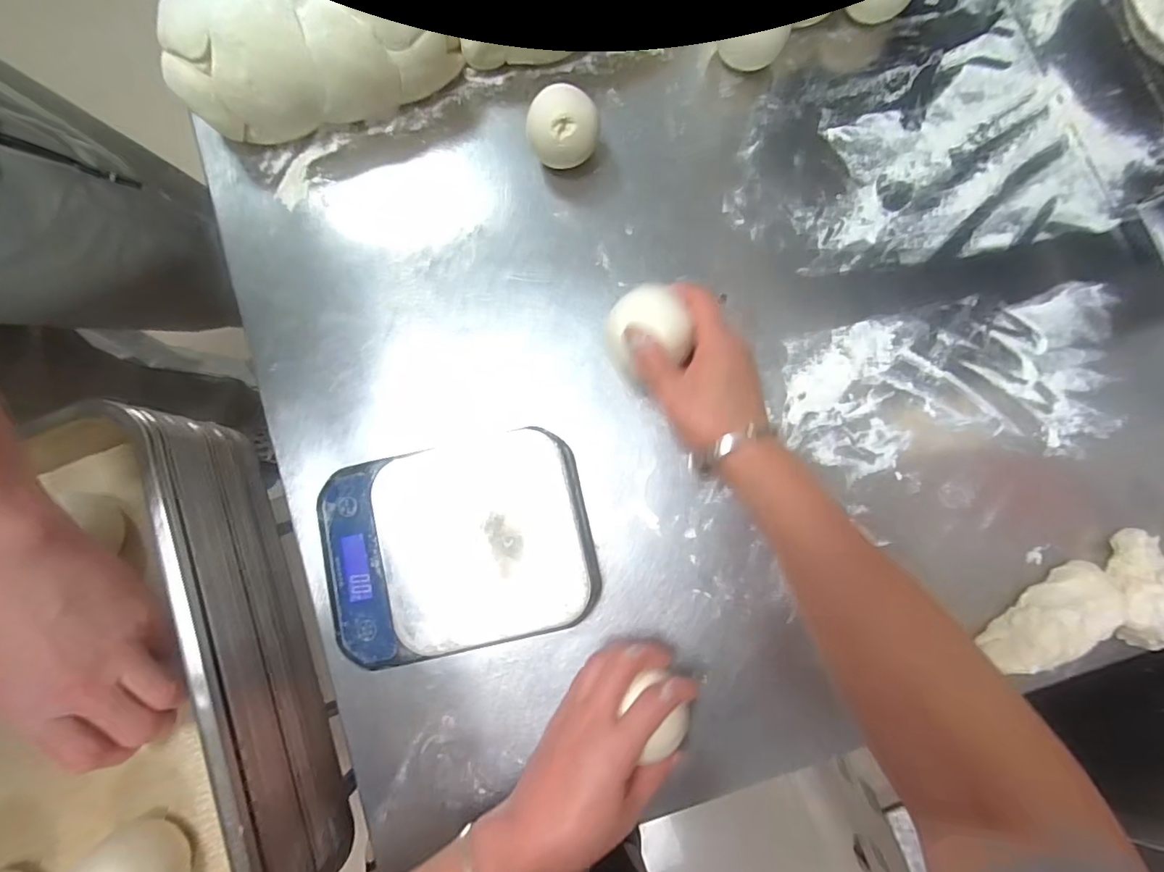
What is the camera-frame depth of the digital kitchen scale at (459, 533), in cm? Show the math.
Edge pixels: (326, 576), (587, 517)
Physical size across the line of sight ≈ 21.0 cm
Size in the image = √((587 - 326)² + (576 - 517)²) = 268 px
Focal length ≈ 530 px
Depth = focal length · physical size / size in the image = 530 · 21.0 / 268 = 41.5 cm
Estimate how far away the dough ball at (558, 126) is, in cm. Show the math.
Edge pixels: (562, 82), (562, 170)
Physical size across the line of sight ≈ 7.3 cm
Size in the image = 170 - 82 = 88 px
Depth = focal length · physical size / size in the image = 530 · 7.3 / 88 = 44.0 cm
